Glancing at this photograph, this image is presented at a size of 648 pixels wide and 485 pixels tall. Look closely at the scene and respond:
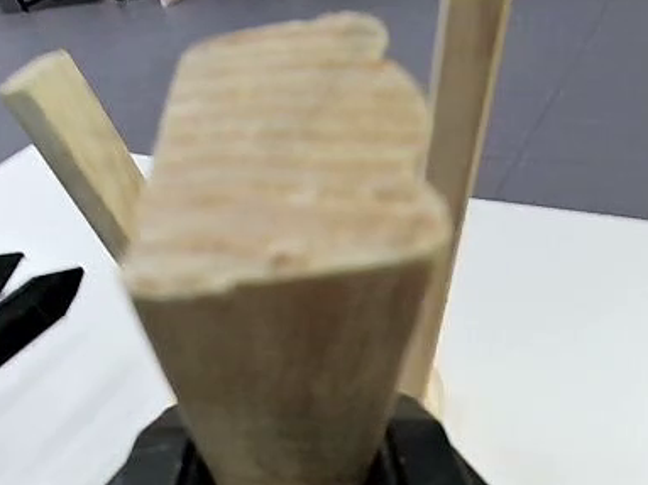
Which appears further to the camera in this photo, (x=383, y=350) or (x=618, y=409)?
(x=618, y=409)

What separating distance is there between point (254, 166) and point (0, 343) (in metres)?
0.288

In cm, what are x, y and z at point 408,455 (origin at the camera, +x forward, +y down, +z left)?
(6.4, 2.8, -1.1)

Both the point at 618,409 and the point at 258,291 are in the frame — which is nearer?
the point at 258,291

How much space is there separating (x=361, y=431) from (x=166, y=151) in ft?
0.138

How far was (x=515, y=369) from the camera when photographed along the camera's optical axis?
1.082 feet

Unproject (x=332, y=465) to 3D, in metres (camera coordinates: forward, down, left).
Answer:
(0.065, 0.030, -0.001)

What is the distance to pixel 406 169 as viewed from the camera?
0.197ft

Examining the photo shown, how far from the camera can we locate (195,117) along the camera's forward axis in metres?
0.070

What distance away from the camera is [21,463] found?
34.9 cm

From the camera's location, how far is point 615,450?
27.5 centimetres

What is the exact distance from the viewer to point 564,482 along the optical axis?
0.872 ft

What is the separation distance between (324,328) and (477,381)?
30.3 centimetres

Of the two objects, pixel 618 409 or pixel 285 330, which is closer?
pixel 285 330

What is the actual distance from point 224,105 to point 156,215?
2.0 centimetres

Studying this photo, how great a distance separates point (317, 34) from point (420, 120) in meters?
0.023

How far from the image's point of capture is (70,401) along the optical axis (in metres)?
0.386

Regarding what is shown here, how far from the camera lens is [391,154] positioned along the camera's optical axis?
6.2 centimetres

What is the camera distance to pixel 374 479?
2.64 inches

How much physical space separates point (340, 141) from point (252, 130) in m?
0.011

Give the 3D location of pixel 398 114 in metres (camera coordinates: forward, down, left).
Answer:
(0.067, -0.015, -0.009)
